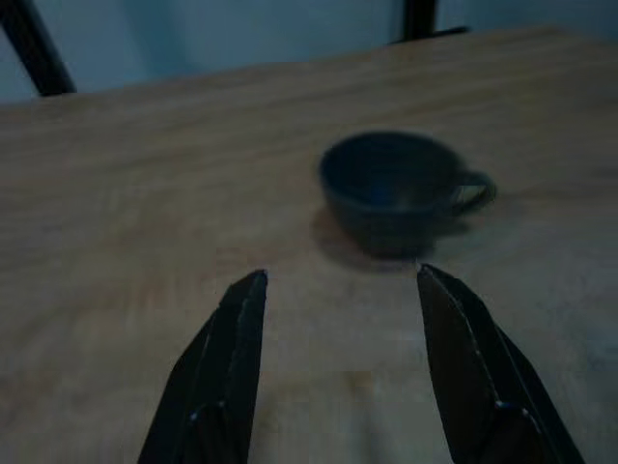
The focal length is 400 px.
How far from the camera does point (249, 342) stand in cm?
8.4

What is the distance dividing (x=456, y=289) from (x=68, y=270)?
11.51 inches

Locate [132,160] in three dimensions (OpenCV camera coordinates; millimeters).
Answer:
(-180, -69, 393)

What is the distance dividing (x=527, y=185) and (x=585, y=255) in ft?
0.25

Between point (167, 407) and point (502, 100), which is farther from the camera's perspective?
point (502, 100)

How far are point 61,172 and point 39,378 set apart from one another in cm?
23.5

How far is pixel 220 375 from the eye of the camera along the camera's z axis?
0.228 ft

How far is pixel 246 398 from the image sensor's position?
7.8cm

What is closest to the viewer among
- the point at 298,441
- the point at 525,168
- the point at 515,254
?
the point at 298,441

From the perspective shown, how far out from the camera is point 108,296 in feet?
0.88

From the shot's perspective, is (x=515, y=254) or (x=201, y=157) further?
(x=201, y=157)

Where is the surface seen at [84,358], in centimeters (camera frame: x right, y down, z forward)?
(-13.6, 7.6, 23.4)

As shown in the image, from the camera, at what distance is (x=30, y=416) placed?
0.690 feet

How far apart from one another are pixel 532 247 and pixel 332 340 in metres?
0.15

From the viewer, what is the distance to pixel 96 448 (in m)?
0.20

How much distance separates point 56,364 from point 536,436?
257 mm

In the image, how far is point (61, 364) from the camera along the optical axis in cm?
23.2

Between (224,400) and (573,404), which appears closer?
(224,400)

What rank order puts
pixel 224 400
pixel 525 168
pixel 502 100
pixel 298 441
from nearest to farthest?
pixel 224 400
pixel 298 441
pixel 525 168
pixel 502 100

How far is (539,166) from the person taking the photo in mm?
327

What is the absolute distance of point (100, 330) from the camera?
0.25m

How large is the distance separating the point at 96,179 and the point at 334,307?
0.900ft

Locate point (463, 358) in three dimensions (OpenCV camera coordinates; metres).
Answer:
(0.030, 0.025, 0.077)
